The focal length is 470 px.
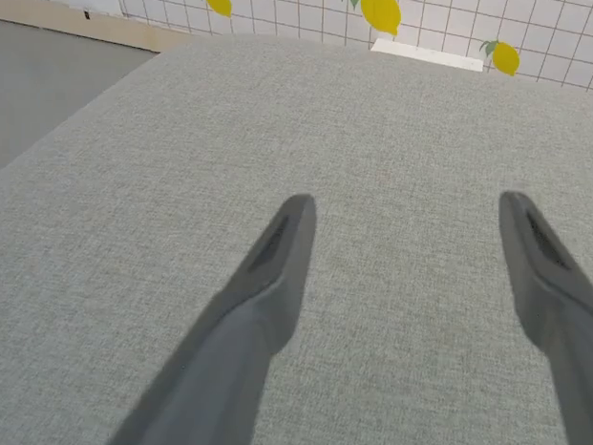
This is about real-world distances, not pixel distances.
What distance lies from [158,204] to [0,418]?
0.379 ft

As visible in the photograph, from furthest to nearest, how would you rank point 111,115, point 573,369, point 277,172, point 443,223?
point 111,115
point 277,172
point 443,223
point 573,369

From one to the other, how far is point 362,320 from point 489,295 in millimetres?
62

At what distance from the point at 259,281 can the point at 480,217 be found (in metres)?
0.19

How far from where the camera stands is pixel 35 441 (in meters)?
0.19

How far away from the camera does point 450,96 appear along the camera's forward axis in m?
0.34

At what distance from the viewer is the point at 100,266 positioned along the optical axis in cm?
24.5

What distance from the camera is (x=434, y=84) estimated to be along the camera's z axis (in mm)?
361

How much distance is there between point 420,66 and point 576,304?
372 mm

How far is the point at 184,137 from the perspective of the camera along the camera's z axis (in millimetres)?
317

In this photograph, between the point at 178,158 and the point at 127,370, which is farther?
the point at 178,158

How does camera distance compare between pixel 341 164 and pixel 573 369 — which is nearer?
pixel 573 369

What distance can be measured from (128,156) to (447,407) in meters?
0.23

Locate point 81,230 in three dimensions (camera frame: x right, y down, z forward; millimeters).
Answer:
(-108, 3, 264)

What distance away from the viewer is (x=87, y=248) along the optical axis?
0.26m

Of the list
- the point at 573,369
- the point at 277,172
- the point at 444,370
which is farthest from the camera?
the point at 277,172

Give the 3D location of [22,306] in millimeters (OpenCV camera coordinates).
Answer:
(-120, 36, 234)

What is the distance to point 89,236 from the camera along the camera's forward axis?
0.26 meters

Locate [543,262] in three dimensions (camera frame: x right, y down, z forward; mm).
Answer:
(44, 7, 78)

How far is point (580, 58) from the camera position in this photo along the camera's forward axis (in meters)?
0.76

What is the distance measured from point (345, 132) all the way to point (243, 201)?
0.286ft

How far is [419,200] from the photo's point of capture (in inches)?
10.20
